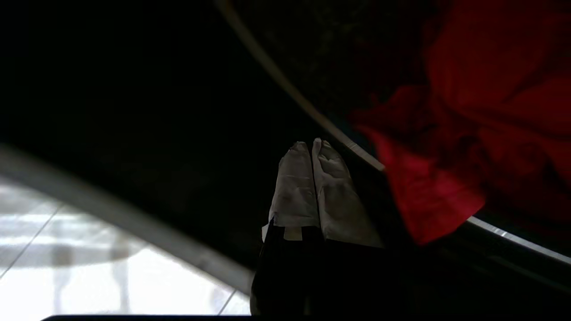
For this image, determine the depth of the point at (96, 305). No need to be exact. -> Approximately 0.46 meters.
